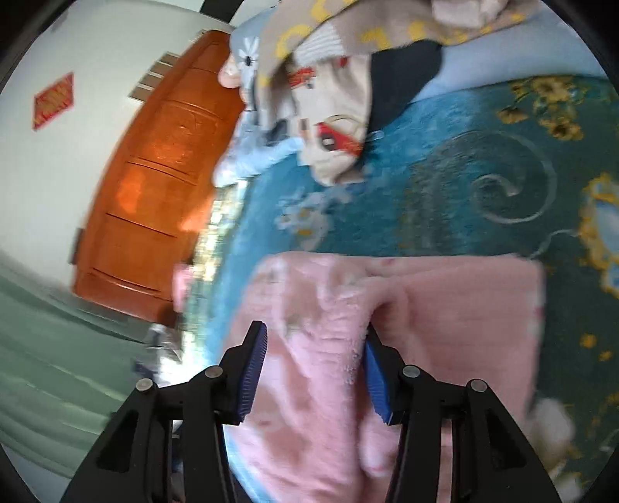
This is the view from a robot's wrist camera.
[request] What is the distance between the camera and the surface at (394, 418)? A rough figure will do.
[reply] 6 cm.
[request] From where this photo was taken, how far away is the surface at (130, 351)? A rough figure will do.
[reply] 95 cm.
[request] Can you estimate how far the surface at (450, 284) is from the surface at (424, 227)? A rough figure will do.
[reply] 8 cm.
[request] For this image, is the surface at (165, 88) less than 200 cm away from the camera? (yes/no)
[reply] Yes.
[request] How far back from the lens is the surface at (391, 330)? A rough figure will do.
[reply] 12 cm.
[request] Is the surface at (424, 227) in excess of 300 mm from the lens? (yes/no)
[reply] No.
